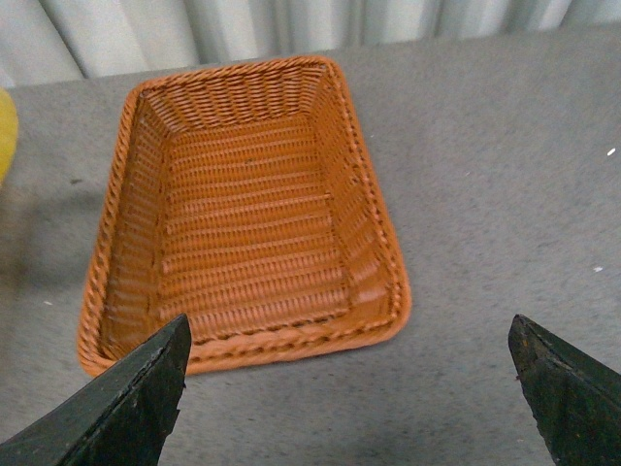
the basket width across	24.1cm.
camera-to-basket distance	39.2cm.
